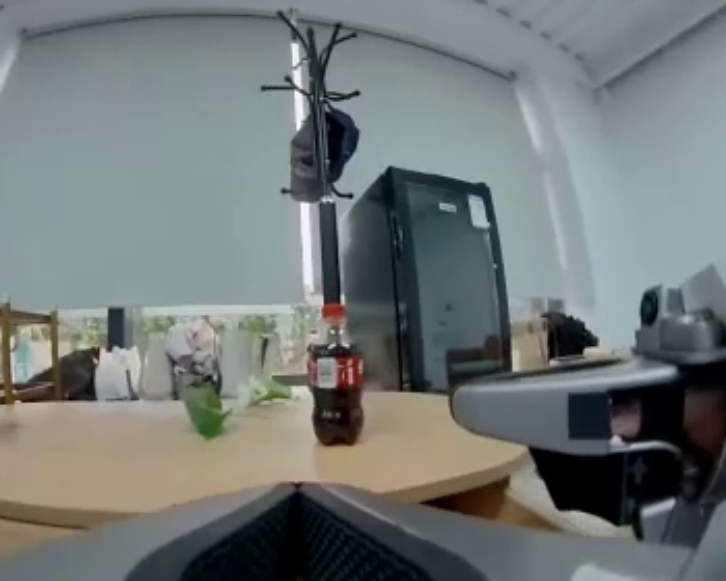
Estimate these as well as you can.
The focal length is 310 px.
The estimated depth of the point at (x=249, y=368) from the camera is 3.4 feet.
In this image, the depth of the point at (x=239, y=150) is roughly 4.5 feet.
The nearer to the camera, of the point at (x=73, y=343) and the point at (x=405, y=98), is the point at (x=73, y=343).
